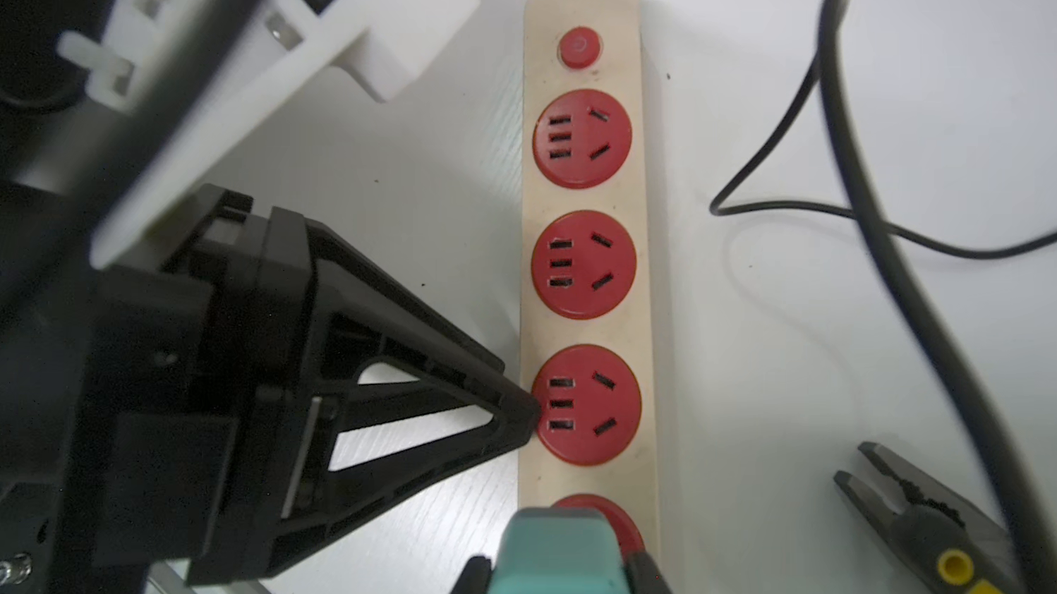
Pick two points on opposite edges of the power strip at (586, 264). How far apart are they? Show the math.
Physical span ≈ 4.6 cm
Edge pixels: (522, 267), (649, 262)
Apparent span = √((649 - 522)² + (267 - 262)²) = 127 px
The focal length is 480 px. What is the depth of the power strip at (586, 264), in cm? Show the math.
Distance from the camera = focal length · physical span / apparent span = 480 · 4.6 / 127 = 17.4 cm
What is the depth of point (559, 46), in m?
0.191
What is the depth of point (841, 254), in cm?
18.2
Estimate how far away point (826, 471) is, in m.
0.170
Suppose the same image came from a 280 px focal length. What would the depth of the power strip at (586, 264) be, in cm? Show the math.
Distance from the camera = focal length · physical span / apparent span = 280 · 4.6 / 127 = 10.1 cm
